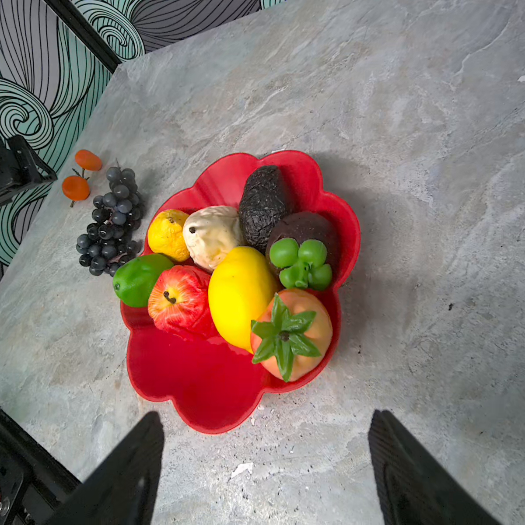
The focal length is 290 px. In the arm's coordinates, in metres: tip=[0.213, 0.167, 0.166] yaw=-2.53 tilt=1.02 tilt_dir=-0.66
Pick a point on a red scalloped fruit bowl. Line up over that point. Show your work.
Red scalloped fruit bowl: pixel (197, 383)
Spot straight below the gripper: (352, 428)
Gap right in the picture ≈ -0.131 m
Gap up in the picture ≈ 0.032 m
Picture right, in the arm's axes = (cos(yaw), sin(yaw)) = (cos(-2.53), sin(-2.53)) = (-0.819, -0.574)
Picture up, in the arm's axes = (-sin(yaw), cos(yaw)) = (0.574, -0.819)
Move = gap right × picture right + gap up × picture up = -0.131 × (-0.819, -0.574) + 0.032 × (0.574, -0.819) = (0.126, 0.049) m
New position = tip + move = (0.213, 0.167) + (0.126, 0.049) = (0.339, 0.216) m
Distance to move = √(0.126² + 0.049²) = 0.135 m
Lined up before the move (within 0.02 m)? 0.135 ≥ 0.02, so no
